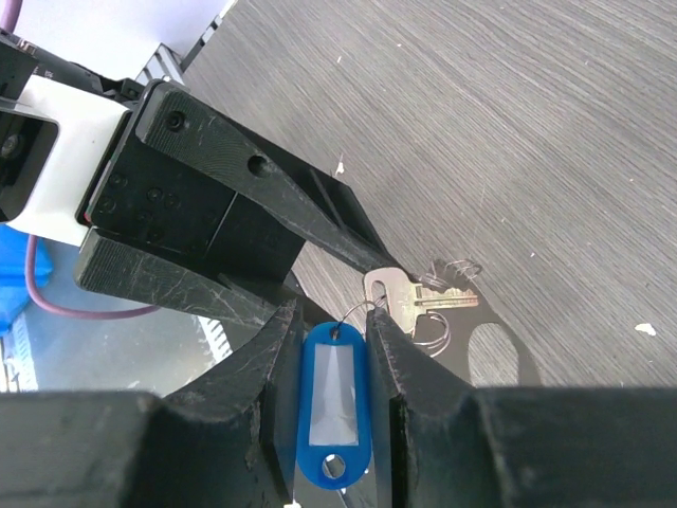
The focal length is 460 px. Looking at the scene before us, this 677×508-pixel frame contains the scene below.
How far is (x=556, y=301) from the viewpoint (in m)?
0.306

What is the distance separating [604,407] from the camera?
3.4cm

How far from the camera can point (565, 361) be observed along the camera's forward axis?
29.6 cm

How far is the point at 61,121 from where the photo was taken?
165mm

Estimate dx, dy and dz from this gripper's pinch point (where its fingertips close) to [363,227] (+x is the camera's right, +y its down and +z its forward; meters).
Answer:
(0.013, -0.032, 0.065)

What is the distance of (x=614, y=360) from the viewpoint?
0.919 feet

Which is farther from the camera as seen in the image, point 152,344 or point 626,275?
point 152,344

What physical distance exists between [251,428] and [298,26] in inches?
21.00

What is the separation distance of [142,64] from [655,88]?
66.6 centimetres

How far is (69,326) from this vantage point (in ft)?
2.175

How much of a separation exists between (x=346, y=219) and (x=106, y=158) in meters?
0.103

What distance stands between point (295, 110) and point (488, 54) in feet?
0.673

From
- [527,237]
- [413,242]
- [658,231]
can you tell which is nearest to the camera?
[658,231]

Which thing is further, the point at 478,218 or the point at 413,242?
the point at 413,242

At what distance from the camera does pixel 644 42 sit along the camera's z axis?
309 millimetres

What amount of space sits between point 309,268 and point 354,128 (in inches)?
5.53

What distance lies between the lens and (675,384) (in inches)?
10.25

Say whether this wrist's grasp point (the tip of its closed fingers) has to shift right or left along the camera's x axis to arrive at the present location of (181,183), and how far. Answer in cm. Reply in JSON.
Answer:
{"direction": "left", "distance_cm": 6.2}

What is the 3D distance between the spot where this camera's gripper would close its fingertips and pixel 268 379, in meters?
0.064

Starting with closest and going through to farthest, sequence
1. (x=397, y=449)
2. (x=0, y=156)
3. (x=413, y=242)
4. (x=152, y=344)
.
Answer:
(x=397, y=449), (x=0, y=156), (x=413, y=242), (x=152, y=344)

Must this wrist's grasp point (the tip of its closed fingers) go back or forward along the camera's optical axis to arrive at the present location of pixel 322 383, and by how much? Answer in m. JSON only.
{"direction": "back", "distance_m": 0.025}

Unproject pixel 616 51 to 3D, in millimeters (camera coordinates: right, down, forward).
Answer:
(196, -143, 319)

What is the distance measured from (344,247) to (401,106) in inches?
10.95

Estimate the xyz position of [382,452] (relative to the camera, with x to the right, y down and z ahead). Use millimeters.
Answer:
(10, 43, 98)

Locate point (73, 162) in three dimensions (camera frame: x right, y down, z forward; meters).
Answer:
(-0.099, -0.034, 0.172)

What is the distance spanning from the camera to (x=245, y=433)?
6.1 centimetres

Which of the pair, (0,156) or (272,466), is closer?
(272,466)
